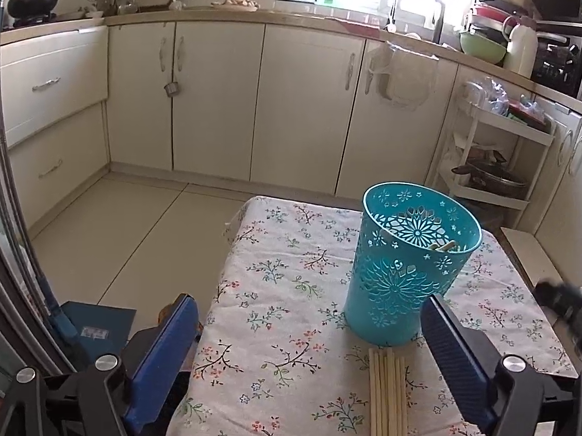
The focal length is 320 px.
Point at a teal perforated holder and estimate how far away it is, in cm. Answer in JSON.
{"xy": [405, 272], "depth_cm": 27.7}
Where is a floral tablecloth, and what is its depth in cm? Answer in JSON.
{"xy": [290, 289], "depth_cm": 40.5}
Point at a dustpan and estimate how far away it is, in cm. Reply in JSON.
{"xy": [96, 325], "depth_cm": 69.6}
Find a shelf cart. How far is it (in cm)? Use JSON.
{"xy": [491, 150], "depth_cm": 108.0}
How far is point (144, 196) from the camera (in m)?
1.267
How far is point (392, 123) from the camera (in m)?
1.170
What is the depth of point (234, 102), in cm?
117.8
